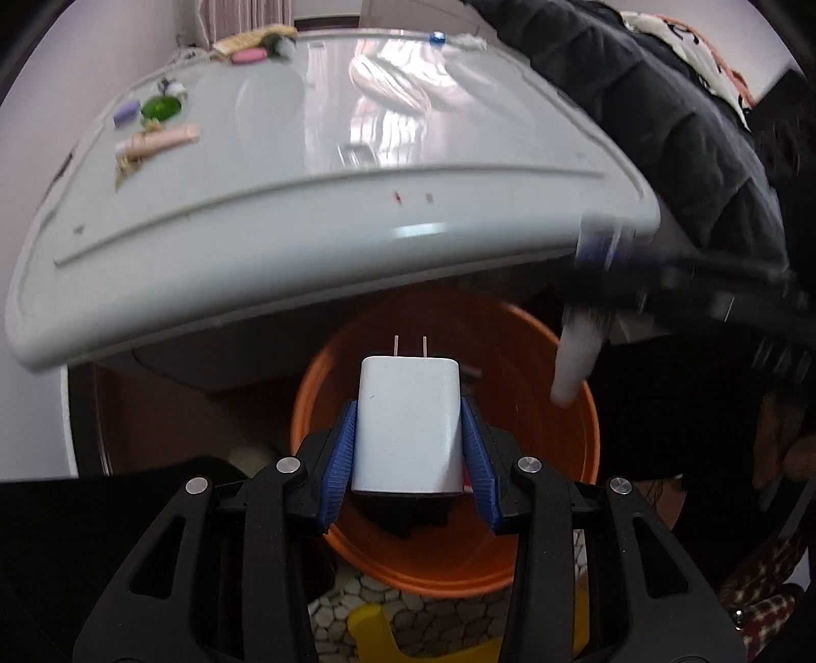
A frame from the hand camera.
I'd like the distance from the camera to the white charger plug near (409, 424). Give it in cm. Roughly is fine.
It's about 11 centimeters away.
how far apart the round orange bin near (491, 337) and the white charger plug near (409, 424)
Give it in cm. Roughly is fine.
About 20 centimeters, straight-line.
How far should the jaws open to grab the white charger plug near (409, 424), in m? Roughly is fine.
About 0.04 meters across.
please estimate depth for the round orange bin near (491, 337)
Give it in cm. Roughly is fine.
About 29 centimeters from the camera.
